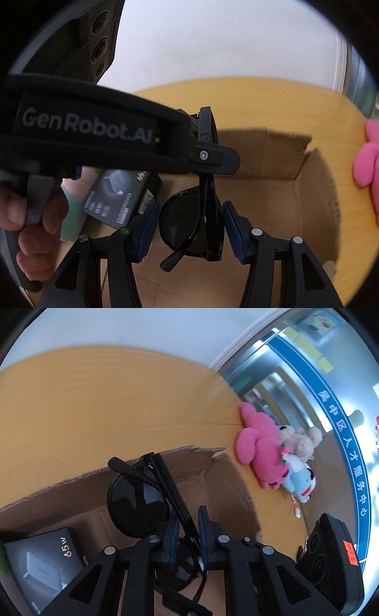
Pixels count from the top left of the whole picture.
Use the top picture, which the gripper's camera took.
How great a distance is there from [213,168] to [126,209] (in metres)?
0.139

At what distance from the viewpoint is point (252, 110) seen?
0.341m

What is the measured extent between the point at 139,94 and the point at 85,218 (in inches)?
25.24

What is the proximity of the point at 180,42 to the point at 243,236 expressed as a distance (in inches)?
27.87

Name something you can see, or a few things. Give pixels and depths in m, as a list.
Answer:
- sunglasses (189,220): 0.110 m
- pale green plush (73,213): 0.170 m

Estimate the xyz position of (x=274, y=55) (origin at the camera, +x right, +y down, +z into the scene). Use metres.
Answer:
(0.370, -0.472, 0.425)

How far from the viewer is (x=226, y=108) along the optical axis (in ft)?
1.211

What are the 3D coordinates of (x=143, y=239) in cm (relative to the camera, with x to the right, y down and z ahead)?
(-2.6, 4.3, 7.2)

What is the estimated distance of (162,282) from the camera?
0.448 ft

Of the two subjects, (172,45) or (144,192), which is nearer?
(144,192)

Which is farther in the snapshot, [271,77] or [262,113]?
[271,77]

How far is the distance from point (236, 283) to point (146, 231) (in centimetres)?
13.3

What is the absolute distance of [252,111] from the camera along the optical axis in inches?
13.35

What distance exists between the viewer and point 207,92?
46.6 centimetres

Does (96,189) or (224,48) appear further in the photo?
(224,48)

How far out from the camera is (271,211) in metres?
0.166

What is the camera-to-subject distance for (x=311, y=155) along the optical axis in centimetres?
13.5

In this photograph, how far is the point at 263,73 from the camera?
0.507m
